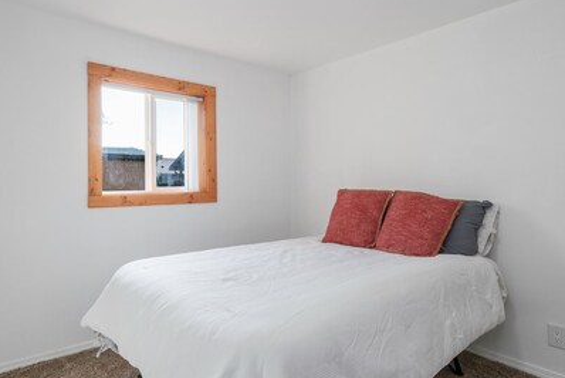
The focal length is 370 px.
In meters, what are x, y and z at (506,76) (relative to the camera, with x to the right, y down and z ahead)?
(1.47, -0.74, 2.36)

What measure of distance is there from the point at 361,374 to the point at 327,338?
0.68 feet

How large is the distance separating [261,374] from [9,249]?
6.91ft

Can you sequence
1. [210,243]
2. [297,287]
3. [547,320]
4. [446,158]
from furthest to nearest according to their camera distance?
[210,243]
[446,158]
[547,320]
[297,287]

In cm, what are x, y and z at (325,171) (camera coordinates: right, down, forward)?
(43, -18, 362)

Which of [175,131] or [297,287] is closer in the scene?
[297,287]

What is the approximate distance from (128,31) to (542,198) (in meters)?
3.12

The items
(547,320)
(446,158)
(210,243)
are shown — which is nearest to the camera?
(547,320)

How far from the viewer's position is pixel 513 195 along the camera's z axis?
7.72 ft

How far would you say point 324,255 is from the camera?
2.36 m

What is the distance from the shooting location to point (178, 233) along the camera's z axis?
3.16m

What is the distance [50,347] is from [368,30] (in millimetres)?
3194

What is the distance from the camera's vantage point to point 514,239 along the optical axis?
7.70 feet

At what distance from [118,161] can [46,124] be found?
0.60 meters

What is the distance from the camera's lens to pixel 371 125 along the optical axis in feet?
10.5

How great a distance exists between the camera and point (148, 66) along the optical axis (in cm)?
296

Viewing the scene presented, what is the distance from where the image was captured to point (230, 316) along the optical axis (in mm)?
1379

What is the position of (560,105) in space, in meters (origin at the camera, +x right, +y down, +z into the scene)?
(1.66, -0.50, 2.14)

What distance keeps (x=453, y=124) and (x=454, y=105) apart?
5.2 inches

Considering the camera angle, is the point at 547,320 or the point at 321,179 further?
the point at 321,179

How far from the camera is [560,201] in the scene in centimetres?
215

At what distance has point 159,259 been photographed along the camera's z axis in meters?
2.20
